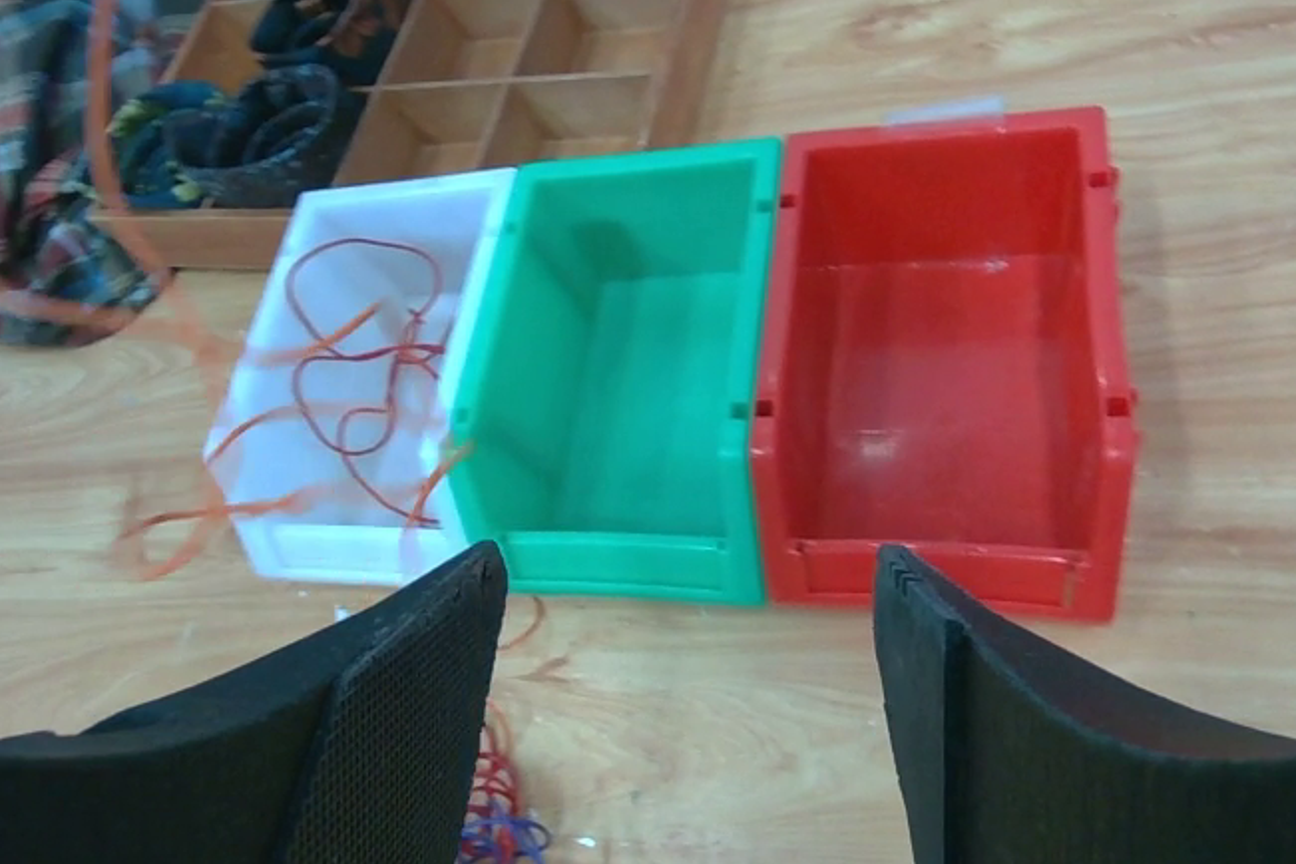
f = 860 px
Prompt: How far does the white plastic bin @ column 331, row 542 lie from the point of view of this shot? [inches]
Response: Looks like 14.7 inches.

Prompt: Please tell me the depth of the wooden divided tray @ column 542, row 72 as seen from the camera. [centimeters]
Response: About 47.8 centimeters from the camera.

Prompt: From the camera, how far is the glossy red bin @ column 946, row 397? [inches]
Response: Approximately 14.3 inches.

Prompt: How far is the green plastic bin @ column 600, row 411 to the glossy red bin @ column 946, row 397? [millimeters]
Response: Roughly 160 millimeters.

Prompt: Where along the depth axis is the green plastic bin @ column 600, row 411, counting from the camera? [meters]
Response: The camera is 0.407 meters from the green plastic bin @ column 600, row 411.

